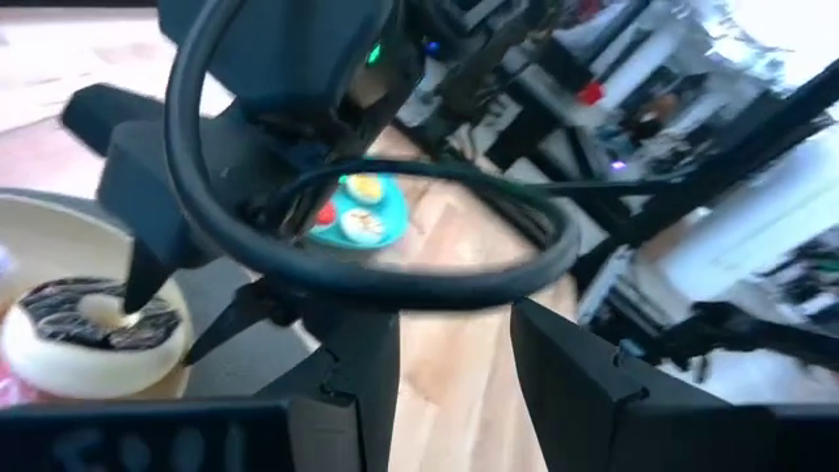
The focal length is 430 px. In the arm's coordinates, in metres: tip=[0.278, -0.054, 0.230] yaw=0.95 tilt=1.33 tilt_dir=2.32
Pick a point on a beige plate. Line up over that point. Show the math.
Beige plate: pixel (62, 244)
Going straight down, the gripper lands: below the image
Error right in the image ≈ -0.135 m
Error up in the image ≈ 0.139 m
Image right, in the arm's axes = (cos(yaw), sin(yaw)) = (cos(0.95), sin(0.95)) = (0.582, 0.813)
Image up, in the arm's axes = (-sin(yaw), cos(yaw)) = (-0.813, 0.582)
Move = error right × image right + error up × image up = -0.135 × (0.582, 0.813) + 0.139 × (-0.813, 0.582) = (-0.192, -0.029) m
Goal = tip + move = (0.278, -0.054) + (-0.192, -0.029) = (0.086, -0.083) m
Length of the move = √((-0.192)² + (-0.029)²) = 0.194 m
Lined up already (within 0.02 m)? 0.194 ≥ 0.02, so no
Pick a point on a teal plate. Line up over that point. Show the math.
Teal plate: pixel (391, 209)
Going straight down, the gripper lands: below the image
Error right in the image ≈ 0.095 m
Error up in the image ≈ 0.372 m
Image right, in the arm's axes = (cos(yaw), sin(yaw)) = (cos(0.95), sin(0.95)) = (0.582, 0.813)
Image up, in the arm's axes = (-sin(yaw), cos(yaw)) = (-0.813, 0.582)
Move = error right × image right + error up × image up = 0.095 × (0.582, 0.813) + 0.372 × (-0.813, 0.582) = (-0.247, 0.294) m
Goal = tip + move = (0.278, -0.054) + (-0.247, 0.294) = (0.031, 0.240) m
Length of the move = √((-0.247)² + 0.294²) = 0.384 m
Lined up already (within 0.02 m)? 0.384 ≥ 0.02, so no
